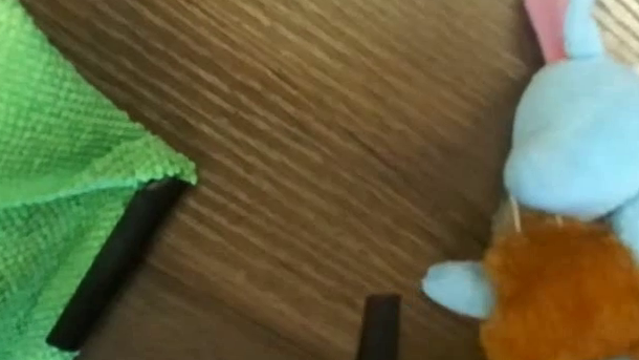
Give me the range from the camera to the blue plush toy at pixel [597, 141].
The blue plush toy at pixel [597, 141] sits about 15.2 cm away.
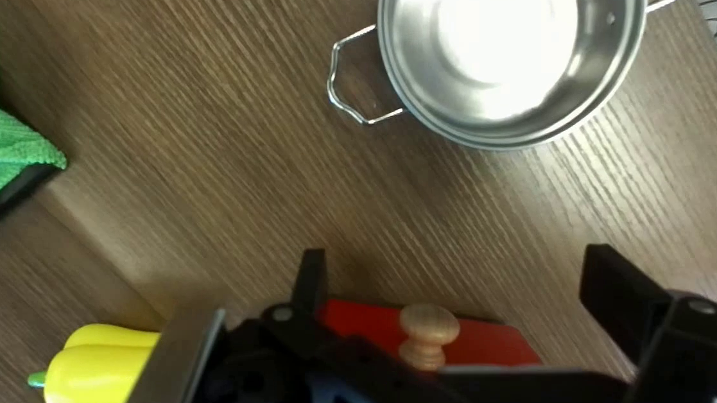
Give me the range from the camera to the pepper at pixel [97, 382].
The pepper at pixel [97, 382] sits about 20.9 cm away.
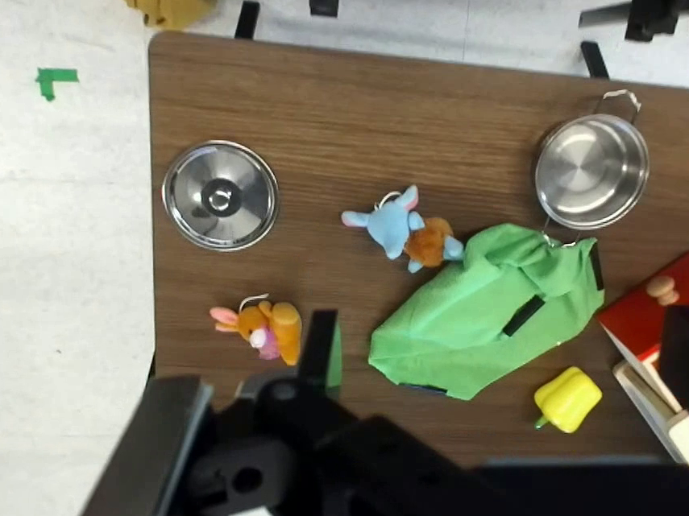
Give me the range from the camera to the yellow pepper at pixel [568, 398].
The yellow pepper at pixel [568, 398] sits about 57.8 cm away.
